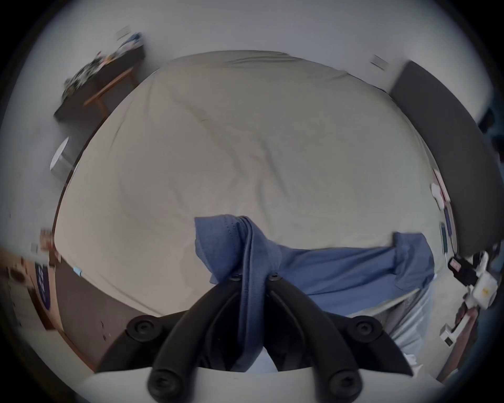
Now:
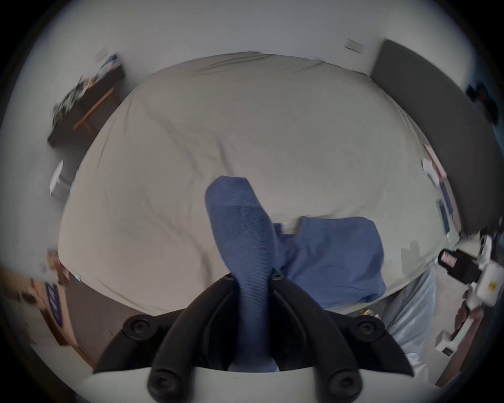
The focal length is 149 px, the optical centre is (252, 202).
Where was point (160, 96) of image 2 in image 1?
[185, 82]
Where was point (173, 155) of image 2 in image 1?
[205, 147]
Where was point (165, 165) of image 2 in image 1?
[196, 157]
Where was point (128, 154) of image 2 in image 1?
[148, 138]
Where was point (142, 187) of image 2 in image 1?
[167, 177]
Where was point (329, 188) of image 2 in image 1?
[356, 206]
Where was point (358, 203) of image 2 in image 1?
[377, 222]
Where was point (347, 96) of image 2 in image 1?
[370, 116]
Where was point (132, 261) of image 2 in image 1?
[150, 260]
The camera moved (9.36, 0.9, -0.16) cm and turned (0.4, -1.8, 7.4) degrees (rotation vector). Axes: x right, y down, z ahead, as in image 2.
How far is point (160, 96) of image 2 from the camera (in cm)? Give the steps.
Same point in image 1: (185, 82)
Lens distortion: too large to triangulate
Depth by eye ≈ 55.6 cm
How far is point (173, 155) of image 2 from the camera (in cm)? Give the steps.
Same point in image 1: (205, 147)
Lens distortion: too large to triangulate
Depth by eye ≈ 36.7 cm
